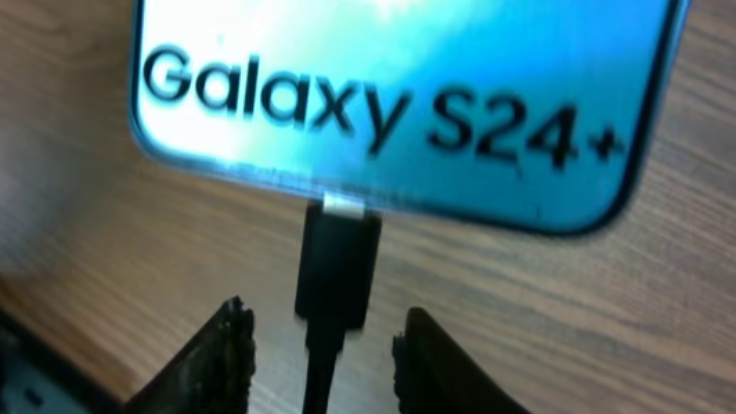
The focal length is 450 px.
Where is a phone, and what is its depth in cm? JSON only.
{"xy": [407, 13], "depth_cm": 5.8}
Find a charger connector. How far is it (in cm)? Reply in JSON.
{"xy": [338, 256], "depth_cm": 7.3}
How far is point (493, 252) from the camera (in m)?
0.250
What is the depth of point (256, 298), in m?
0.279
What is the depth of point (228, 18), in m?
0.063
